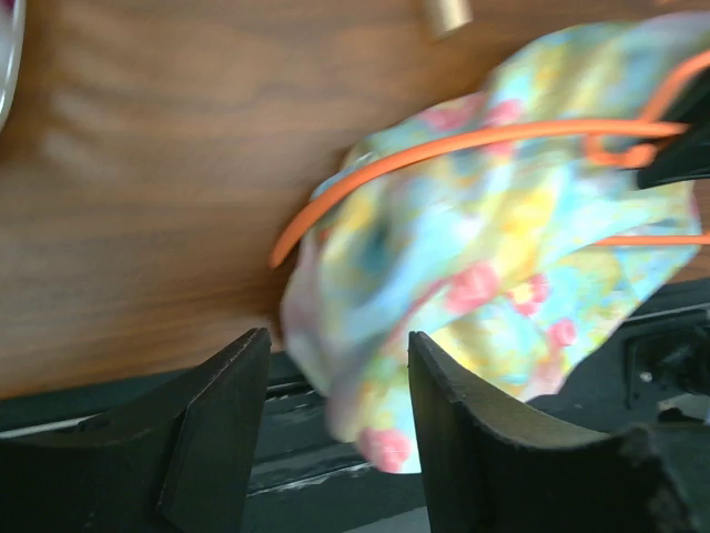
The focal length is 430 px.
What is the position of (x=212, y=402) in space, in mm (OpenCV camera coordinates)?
(-32, 28, 91)

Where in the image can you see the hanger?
[444, 150]

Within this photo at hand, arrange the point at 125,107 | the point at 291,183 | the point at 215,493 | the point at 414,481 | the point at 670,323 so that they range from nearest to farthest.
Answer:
the point at 215,493, the point at 125,107, the point at 291,183, the point at 414,481, the point at 670,323

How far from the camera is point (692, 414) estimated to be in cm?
44.1

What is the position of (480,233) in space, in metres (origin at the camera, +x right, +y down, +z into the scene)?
(0.066, -0.020, 0.242)

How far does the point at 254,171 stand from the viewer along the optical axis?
0.825ft

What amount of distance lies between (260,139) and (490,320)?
0.199 meters

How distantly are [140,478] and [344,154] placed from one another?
234 millimetres

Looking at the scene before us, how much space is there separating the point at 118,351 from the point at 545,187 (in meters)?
0.263

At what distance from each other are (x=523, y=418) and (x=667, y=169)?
0.232m

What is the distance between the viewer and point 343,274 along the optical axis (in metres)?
0.236

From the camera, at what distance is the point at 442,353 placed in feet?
0.389

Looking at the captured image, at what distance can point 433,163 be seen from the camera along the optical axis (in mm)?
233

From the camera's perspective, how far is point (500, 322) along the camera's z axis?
31.5 cm

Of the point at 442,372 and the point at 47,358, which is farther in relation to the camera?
the point at 47,358

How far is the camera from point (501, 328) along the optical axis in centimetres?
31.6

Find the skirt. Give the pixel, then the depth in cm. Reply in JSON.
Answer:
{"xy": [488, 255], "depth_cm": 24.4}

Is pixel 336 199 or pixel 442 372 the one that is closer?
pixel 442 372

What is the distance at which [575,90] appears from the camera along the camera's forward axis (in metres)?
0.268
